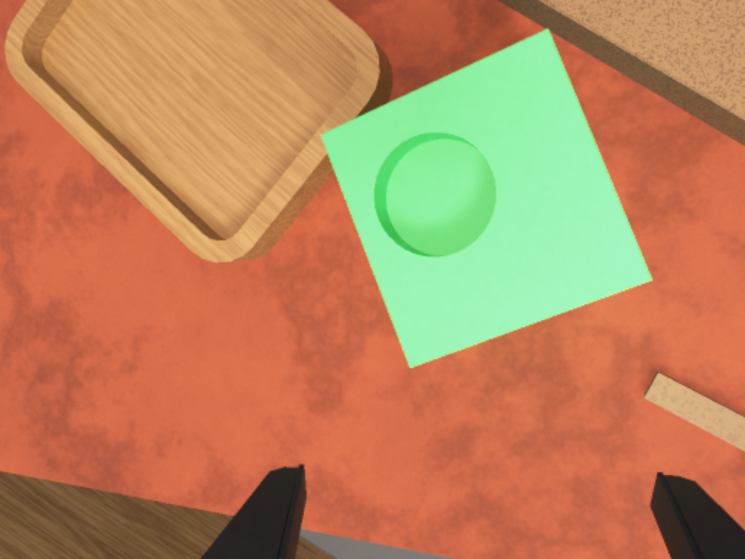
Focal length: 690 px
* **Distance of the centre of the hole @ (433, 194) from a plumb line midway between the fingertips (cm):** 5.4
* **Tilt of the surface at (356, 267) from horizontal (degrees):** 0
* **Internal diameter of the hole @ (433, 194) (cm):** 3.6
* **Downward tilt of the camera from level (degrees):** 73
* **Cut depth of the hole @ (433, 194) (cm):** 1.4
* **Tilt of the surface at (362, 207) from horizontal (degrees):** 0
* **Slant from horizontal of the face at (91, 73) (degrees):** 0
